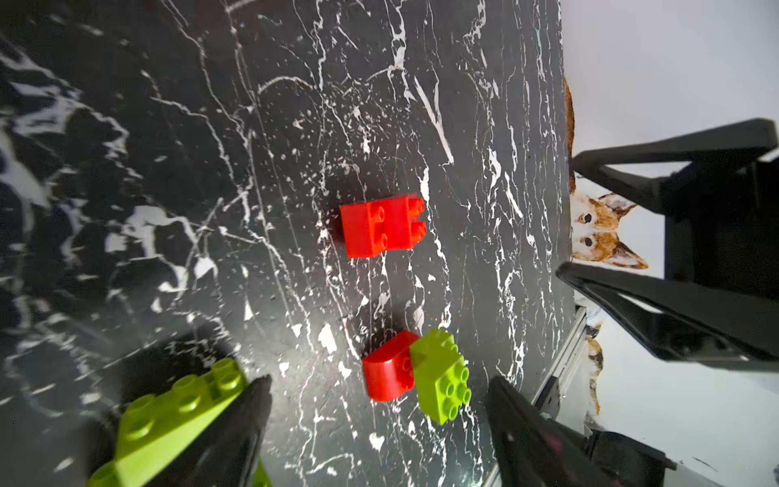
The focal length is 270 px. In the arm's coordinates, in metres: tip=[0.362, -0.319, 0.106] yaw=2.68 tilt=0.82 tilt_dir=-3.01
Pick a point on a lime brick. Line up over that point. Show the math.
Lime brick: pixel (439, 367)
Spot straight below the gripper: (281, 324)
Error right in the picture ~ 0.084 m
Error up in the picture ~ -0.034 m
Picture right, in the arm's axes = (cos(yaw), sin(yaw)) = (cos(2.68), sin(2.68)) = (-0.895, 0.445)
Picture up, in the arm's axes = (-sin(yaw), cos(yaw)) = (-0.445, -0.895)
Move = error right * picture right + error up * picture up = 0.084 * (-0.895, 0.445) + (-0.034) * (-0.445, -0.895) = (-0.060, 0.068) m
Target = tip + move = (0.362, -0.319) + (-0.060, 0.068) = (0.302, -0.251) m
Length of the move = sqrt((-0.060)**2 + 0.068**2) = 0.091 m
Lined up before the move (within 0.02 m)? 0.091 >= 0.02, so no
